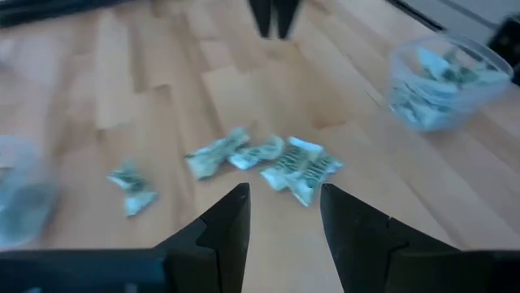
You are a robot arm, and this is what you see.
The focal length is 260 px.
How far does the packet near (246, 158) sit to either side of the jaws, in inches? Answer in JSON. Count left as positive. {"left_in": 1.0}
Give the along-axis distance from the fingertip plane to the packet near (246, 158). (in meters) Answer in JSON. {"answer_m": 0.127}
